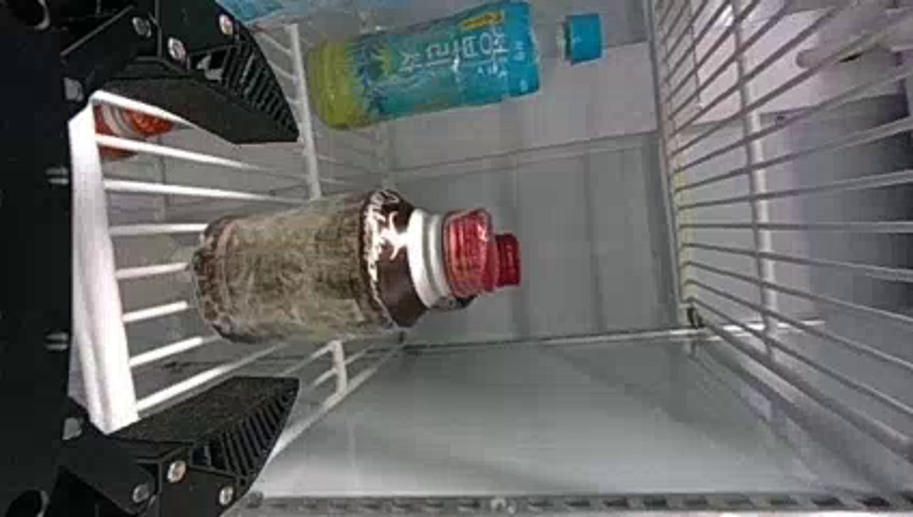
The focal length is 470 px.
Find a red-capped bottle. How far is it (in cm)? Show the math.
Location: (330, 270)
Edges: (347, 194), (366, 335)
Span in the image = √((366 - 347)² + (335 - 194)²) = 142 px
Real span ≈ 6.1 cm
Distance from the camera = focal length · real span / span in the image = 470 · 6.1 / 142 = 20.2 cm
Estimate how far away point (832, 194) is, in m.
0.425
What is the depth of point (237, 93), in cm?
13.7
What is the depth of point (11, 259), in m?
0.074
